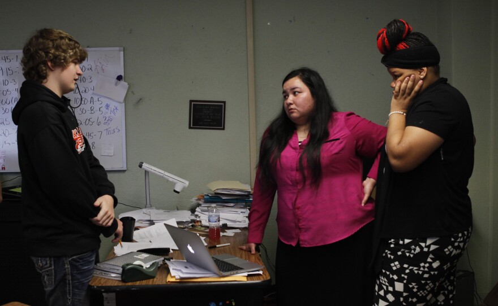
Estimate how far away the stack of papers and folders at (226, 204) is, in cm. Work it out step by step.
Endpoints: (191, 206), (250, 205)
Physical size ≈ 37.4 cm
Size in the image = √((250 - 191)² + (206 - 205)²) = 59 px
Focal length ≈ 430 px
Distance = focal length × physical size / size in the image = 430 × 37.4 / 59 = 272.6 cm
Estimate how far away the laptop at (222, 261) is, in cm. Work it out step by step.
Endpoints: (164, 224), (260, 270)
Physical size ≈ 40.5 cm
Size in the image = √((260 - 164)² + (270 - 224)²) = 106 px
Distance = focal length × physical size / size in the image = 430 × 40.5 / 106 = 164.3 cm
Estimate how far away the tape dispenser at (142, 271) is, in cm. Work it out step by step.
Endpoints: (121, 273), (157, 270)
Physical size ≈ 13.2 cm
Size in the image = √((157 - 121)² + (273 - 270)²) = 36 px
Distance = focal length × physical size / size in the image = 430 × 13.2 / 36 = 157.7 cm
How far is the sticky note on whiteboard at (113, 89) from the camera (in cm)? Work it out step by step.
Endpoints: (94, 82), (126, 92)
Physical size ≈ 23.7 cm
Size in the image = √((126 - 94)² + (92 - 82)²) = 34 px
Distance = focal length × physical size / size in the image = 430 × 23.7 / 34 = 299.7 cm
